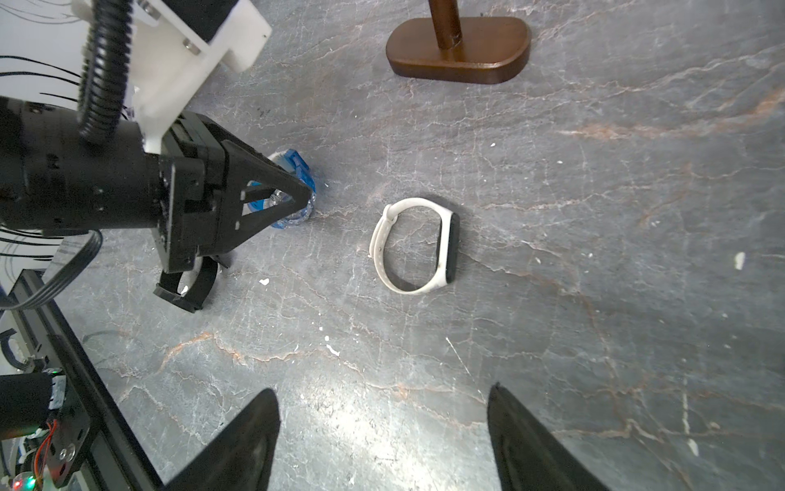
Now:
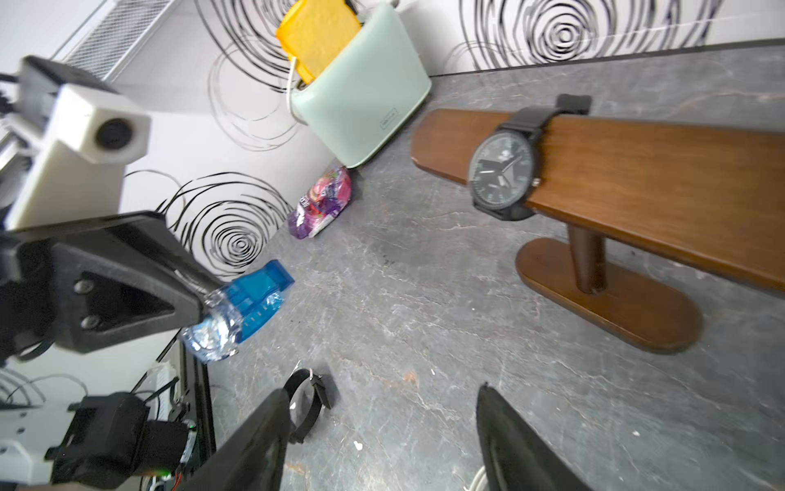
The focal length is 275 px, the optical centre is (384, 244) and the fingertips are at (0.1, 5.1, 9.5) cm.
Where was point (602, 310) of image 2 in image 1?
[459, 57]
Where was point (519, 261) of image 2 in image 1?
[389, 50]
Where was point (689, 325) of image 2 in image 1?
[522, 38]
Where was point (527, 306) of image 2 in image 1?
[403, 92]
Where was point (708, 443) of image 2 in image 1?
[538, 126]
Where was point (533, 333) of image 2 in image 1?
[410, 111]
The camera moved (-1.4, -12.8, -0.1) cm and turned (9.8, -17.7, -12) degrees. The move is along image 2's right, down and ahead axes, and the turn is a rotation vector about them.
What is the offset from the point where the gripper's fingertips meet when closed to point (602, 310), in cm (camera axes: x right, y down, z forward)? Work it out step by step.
Same point in image 1: (459, 57)
Lens distortion: small, but non-square pixels can throw off triangulation
Depth ≈ 20.9 cm
Right of the camera ≈ 16.6 cm
Down from the camera ≈ 4.7 cm
Offset = (right, down, depth) − fingertips = (16.6, 4.7, 20.9) − (0.1, 5.1, 9.5) = (16.5, -0.4, 11.4) cm
Between the fingers? no
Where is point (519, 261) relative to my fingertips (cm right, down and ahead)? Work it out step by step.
Same point in image 1: (389, 50)
Lens distortion: small, but non-square pixels can throw off triangulation
Depth ≈ 26.4 cm
Right of the camera ≈ 13.1 cm
Down from the camera ≈ 1.5 cm
Offset = (right, down, depth) − fingertips = (13.1, 1.5, 26.4) − (0.1, 5.1, 9.5) = (13.0, -3.6, 16.9) cm
Between the fingers? no
